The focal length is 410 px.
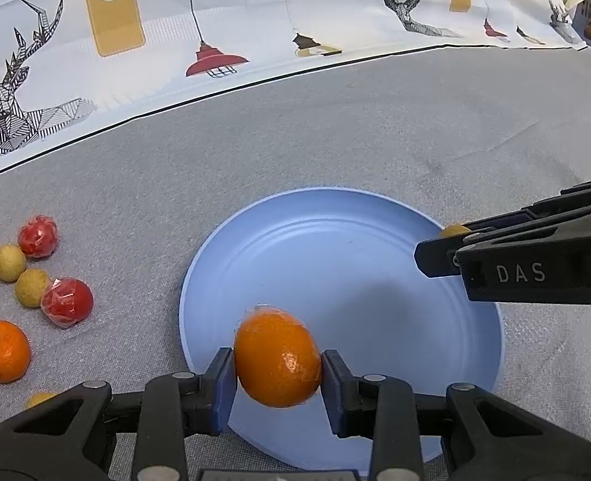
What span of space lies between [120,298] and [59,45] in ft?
1.106

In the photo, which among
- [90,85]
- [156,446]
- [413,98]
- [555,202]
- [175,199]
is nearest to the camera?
[156,446]

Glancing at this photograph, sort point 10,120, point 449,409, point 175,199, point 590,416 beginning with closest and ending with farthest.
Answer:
1. point 449,409
2. point 590,416
3. point 175,199
4. point 10,120

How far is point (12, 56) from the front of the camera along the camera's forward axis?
34.9 centimetres

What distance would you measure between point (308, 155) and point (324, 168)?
0.070ft

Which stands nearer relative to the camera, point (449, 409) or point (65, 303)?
point (449, 409)

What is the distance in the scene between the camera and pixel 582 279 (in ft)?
0.302

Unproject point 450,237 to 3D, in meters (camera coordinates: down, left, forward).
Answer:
(-0.002, -0.073, 0.182)

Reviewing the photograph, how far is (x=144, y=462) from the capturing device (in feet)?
0.201

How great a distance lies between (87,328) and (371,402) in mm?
203

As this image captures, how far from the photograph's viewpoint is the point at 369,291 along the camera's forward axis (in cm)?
27.0

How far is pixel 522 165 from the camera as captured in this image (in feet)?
1.273

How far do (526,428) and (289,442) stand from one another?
151 mm

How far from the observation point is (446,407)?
3.54 inches

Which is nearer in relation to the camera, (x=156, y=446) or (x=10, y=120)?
(x=156, y=446)

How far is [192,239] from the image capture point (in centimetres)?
28.9

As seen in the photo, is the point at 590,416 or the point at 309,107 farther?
the point at 309,107

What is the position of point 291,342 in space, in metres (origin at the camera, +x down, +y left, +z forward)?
(0.036, 0.001, 0.142)

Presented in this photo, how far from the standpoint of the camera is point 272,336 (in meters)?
0.143

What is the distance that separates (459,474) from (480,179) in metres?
0.355

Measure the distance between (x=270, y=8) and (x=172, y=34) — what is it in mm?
144

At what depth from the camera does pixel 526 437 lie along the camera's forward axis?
0.064m

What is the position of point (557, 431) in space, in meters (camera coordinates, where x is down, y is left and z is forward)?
(0.039, -0.055, 0.064)
